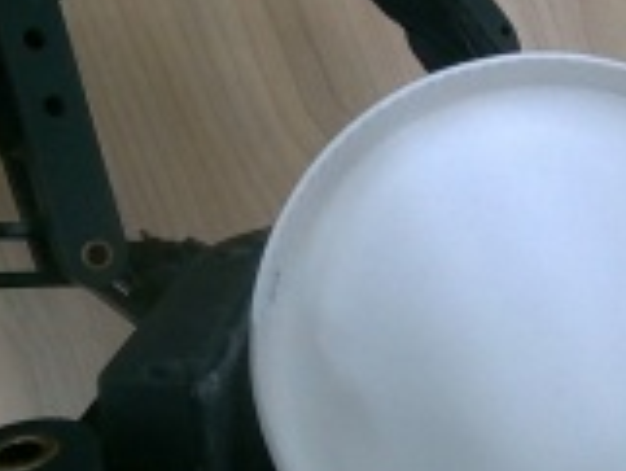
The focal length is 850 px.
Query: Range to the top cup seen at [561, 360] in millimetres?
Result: 75 millimetres.
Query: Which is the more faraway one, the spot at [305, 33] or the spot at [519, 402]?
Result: The spot at [305, 33].
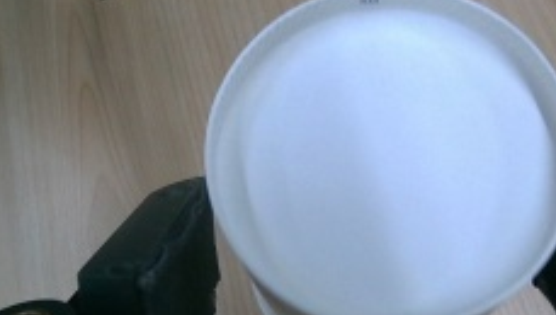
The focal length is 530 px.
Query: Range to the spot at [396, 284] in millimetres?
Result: 72 millimetres.
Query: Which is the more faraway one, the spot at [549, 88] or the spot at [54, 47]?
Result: The spot at [54, 47].
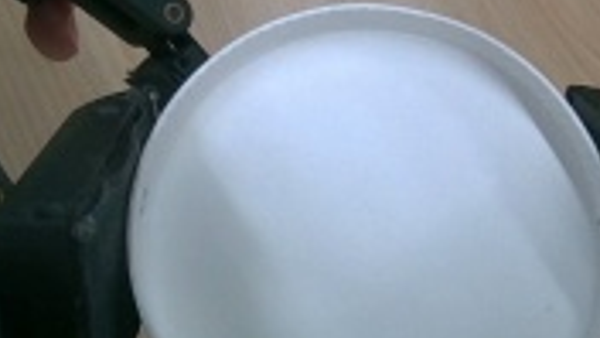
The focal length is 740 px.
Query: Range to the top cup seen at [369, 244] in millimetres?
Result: 82 millimetres.
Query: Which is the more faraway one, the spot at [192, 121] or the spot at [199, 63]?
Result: The spot at [199, 63].
